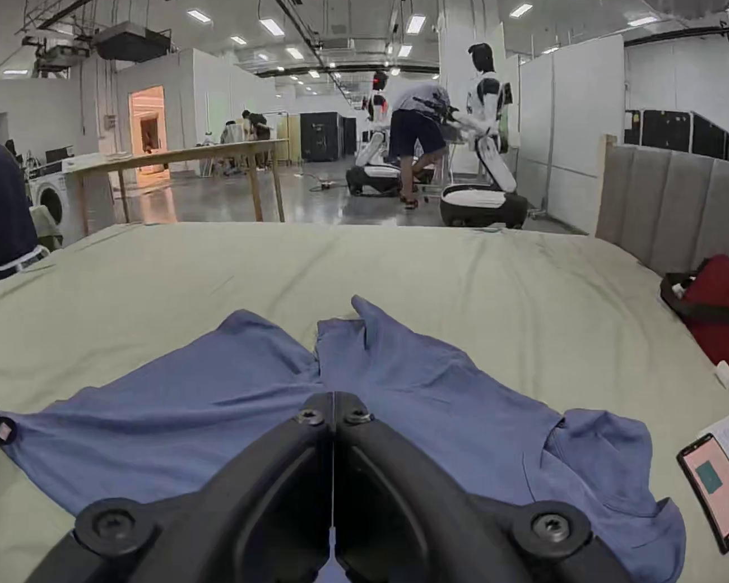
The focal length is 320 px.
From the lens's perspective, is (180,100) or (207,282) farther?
(180,100)

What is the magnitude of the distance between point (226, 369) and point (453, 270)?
519 mm

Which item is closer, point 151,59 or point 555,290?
point 555,290

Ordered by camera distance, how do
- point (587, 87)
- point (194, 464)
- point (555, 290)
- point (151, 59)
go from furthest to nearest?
1. point (151, 59)
2. point (587, 87)
3. point (555, 290)
4. point (194, 464)

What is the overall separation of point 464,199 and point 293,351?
2230 millimetres

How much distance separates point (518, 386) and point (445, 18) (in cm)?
630.8

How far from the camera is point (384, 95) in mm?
3259

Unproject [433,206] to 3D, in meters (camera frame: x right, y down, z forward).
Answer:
(0.756, -0.903, 3.308)

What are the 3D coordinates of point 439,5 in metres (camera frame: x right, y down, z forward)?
(1.534, -5.150, 4.133)

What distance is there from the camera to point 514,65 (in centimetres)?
307.5

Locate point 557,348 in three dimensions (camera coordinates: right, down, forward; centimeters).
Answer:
(30.0, 9.3, 43.5)

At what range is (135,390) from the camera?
0.327 metres

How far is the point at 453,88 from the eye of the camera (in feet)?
15.526

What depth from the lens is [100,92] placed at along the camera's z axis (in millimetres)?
4512

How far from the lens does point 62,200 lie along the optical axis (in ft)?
5.576

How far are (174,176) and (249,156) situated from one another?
5.900 m

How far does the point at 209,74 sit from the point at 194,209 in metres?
4.577

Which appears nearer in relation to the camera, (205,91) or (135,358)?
(135,358)

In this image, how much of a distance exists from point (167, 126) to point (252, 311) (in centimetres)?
752.3

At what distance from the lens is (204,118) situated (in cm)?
577.9

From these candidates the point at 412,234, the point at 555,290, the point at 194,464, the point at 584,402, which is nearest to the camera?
the point at 194,464

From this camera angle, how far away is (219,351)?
1.370 feet

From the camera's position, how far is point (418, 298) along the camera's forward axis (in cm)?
58.6
